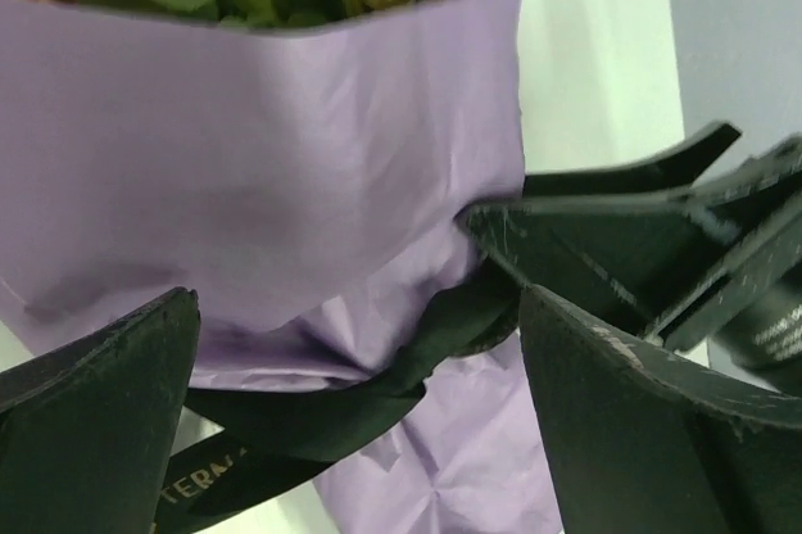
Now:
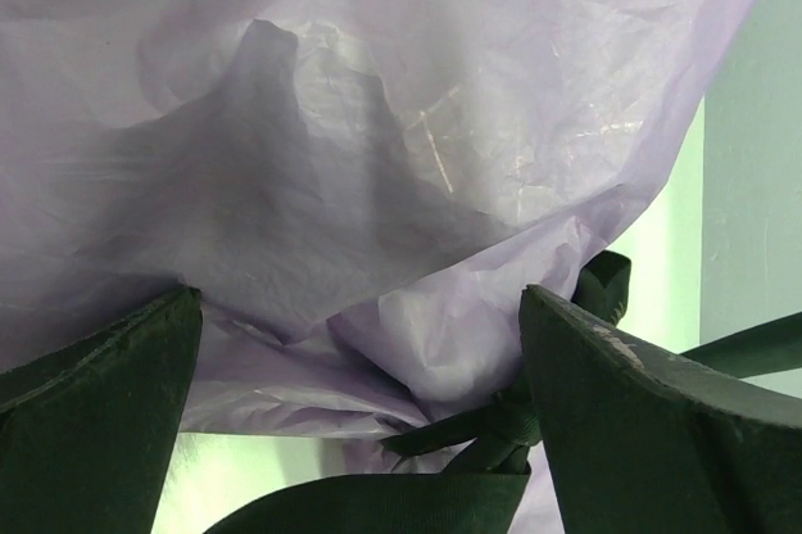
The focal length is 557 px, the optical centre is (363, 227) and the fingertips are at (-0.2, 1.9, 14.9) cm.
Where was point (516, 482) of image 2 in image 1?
[413, 401]
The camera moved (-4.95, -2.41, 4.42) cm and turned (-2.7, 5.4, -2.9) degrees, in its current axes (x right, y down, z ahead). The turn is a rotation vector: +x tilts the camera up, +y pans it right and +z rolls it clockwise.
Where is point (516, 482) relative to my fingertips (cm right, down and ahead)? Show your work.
In image 1: (413, 401)
Lens distortion: small
Without the rotation = (413, 401) rotated by (2.7, -5.4, 2.9) degrees = (352, 373)
Shift in x = 352 − 516 = -164 px
Pixels from centre = 352 − 363 = -11 px
Depth = (focal length × move right − pixels from centre × move ahead) / shift = (557 × (-4.95) − (-11) × 4.42) / (-164) = (-2757.15 − (-48.62)) / (-164) = -2708.53 / (-164) = 16.5 cm
Right of the camera = (x − centre x) × depth / focal length = (516 − 363) × 16.5 / 557 = 4.5 cm
Down from the camera = (y − centre y) × depth / focal length = (482 − 227) × 16.5 / 557 = 7.6 cm
Offset = (right, down, depth) − fingertips = (4.5, 7.6, 16.5) − (-0.2, 1.9, 14.9) = (4.7, 5.7, 1.6) cm
Would closing now pinch that exact spot? no
